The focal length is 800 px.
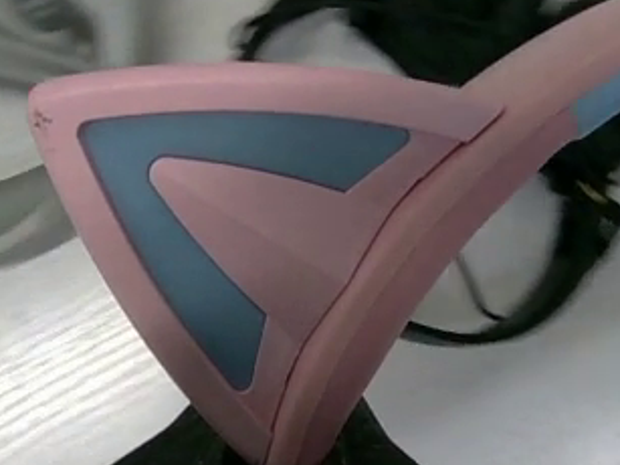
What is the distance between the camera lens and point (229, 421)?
0.099m

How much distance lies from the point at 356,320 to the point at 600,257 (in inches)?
9.85

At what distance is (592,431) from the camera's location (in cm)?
33.2

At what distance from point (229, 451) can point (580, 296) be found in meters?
0.268

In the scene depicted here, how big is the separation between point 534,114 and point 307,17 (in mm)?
262

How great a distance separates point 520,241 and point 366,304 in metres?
0.259

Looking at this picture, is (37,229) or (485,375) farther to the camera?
(485,375)

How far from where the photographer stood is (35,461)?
311mm

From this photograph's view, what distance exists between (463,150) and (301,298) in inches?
1.01

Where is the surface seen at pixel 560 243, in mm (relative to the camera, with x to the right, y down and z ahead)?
(102, 5, 324)

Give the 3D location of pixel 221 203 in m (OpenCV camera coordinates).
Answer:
(-0.010, -0.003, 0.094)

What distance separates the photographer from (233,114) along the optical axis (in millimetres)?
92

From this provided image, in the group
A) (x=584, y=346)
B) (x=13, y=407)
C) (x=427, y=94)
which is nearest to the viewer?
(x=427, y=94)

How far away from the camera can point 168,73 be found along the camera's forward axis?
0.301 feet

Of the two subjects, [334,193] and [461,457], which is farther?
[461,457]

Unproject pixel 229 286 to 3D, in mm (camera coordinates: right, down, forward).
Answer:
(-10, 7, 96)

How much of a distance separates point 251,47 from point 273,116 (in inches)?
8.35

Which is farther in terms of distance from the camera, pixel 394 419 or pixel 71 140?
pixel 394 419

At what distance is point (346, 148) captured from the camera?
9.3 centimetres

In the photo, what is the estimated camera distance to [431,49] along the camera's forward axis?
0.310 meters

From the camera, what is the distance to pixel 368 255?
0.309 ft

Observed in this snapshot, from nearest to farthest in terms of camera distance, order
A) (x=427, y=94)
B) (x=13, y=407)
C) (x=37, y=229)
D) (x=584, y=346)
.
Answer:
(x=427, y=94), (x=37, y=229), (x=13, y=407), (x=584, y=346)

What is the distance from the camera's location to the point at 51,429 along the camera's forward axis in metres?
0.313
